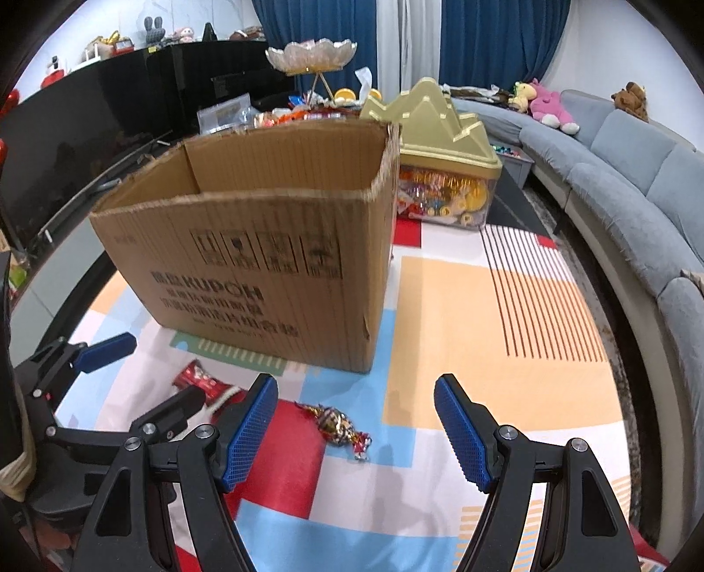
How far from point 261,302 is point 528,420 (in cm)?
22.0

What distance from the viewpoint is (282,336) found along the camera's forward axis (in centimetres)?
18.5

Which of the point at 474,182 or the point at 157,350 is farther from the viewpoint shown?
the point at 474,182

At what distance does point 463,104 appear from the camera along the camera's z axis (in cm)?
132.9

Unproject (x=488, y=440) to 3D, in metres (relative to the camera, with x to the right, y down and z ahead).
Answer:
(0.039, 0.041, 0.066)

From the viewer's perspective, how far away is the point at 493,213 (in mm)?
374

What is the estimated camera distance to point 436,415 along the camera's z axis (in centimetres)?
18.5

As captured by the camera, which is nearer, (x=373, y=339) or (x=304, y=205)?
(x=304, y=205)

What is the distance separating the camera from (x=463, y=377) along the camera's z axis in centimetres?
20.4

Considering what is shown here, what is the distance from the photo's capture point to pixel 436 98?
0.249m

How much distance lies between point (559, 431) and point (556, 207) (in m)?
1.555

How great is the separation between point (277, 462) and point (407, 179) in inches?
12.94

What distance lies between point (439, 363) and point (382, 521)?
13.3 centimetres

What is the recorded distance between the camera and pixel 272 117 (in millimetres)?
423

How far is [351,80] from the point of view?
1786 millimetres

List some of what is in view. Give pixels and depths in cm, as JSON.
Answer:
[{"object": "gold twist-wrapped candy", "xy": [337, 425], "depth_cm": 16.7}]

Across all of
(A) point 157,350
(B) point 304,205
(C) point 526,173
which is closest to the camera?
(B) point 304,205

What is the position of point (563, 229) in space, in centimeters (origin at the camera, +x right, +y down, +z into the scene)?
(103.5, -36.6, 102.3)
